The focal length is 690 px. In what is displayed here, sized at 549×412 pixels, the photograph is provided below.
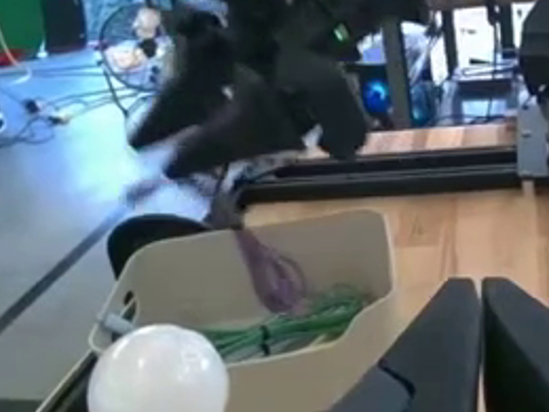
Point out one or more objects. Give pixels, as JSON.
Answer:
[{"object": "purple USB cable", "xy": [264, 263]}]

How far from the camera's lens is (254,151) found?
1.336 ft

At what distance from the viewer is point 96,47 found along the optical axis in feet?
14.055

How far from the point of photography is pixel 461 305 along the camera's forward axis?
91mm

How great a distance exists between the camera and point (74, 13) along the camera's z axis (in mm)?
4253

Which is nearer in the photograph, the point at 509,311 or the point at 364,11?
the point at 509,311

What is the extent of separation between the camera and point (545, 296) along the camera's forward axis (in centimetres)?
49.9

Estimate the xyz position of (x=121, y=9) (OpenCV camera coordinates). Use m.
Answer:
(-0.829, -1.101, 4.059)

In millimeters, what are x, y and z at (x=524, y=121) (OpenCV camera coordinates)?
(261, -89, 682)

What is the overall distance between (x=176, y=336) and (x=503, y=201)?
0.431 metres

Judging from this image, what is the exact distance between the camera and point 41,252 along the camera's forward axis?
2785mm

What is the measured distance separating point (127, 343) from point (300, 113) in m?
0.153

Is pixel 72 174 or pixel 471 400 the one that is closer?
pixel 471 400

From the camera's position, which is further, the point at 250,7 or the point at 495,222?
the point at 495,222

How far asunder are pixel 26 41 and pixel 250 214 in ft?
12.790

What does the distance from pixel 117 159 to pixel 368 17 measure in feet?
10.529

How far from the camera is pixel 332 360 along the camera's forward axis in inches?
16.60

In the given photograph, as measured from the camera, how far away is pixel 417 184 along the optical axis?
703 millimetres
